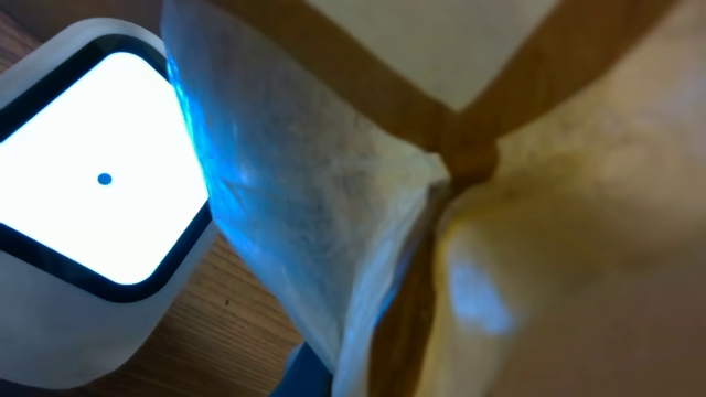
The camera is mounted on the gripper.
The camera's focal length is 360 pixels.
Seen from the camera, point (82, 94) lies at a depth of 120mm.
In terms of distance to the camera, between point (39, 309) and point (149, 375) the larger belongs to point (149, 375).
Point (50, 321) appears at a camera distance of 112mm.
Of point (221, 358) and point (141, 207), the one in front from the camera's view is point (141, 207).
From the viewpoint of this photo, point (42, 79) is 114mm away.
